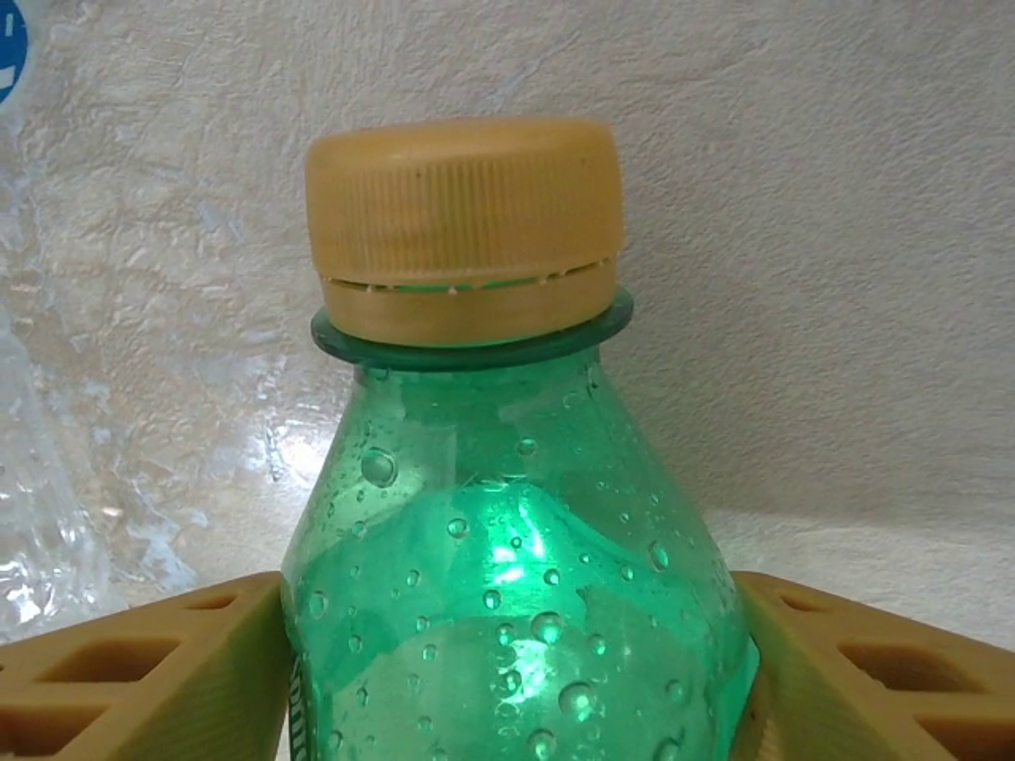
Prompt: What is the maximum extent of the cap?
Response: At its longest, the cap measures roughly 3.3 cm.

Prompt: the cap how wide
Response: In reality, the cap is 2.1 cm wide.

